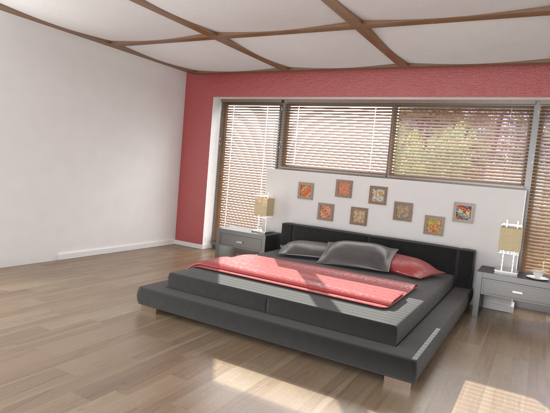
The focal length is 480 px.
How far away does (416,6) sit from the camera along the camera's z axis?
10.2ft

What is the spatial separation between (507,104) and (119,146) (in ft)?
14.5

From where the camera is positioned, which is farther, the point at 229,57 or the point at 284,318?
the point at 229,57

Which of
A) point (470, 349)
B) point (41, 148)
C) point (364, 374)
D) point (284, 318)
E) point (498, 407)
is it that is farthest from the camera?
point (41, 148)

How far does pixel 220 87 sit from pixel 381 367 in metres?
4.64

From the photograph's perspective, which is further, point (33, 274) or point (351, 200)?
point (351, 200)

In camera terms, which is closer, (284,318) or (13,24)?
(284,318)

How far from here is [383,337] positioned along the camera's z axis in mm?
2944

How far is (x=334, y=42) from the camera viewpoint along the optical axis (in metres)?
4.21

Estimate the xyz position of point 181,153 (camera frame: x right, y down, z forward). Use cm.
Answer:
(-133, -75, 680)

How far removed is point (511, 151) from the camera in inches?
192

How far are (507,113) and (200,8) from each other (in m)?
3.29

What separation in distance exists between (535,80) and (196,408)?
428cm

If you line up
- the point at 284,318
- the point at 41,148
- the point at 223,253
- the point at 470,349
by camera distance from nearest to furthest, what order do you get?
the point at 284,318 → the point at 470,349 → the point at 41,148 → the point at 223,253

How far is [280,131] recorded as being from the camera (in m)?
6.23

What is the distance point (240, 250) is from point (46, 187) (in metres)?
2.61

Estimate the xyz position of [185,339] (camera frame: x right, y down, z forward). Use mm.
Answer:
(-611, 900, 3236)

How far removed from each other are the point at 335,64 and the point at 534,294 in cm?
289

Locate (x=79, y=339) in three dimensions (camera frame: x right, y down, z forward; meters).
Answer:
(-1.27, 0.86, 3.08)

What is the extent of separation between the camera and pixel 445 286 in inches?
169

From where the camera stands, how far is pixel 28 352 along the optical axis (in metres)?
2.81

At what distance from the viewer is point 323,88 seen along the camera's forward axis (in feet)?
18.7

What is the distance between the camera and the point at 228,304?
3475 millimetres
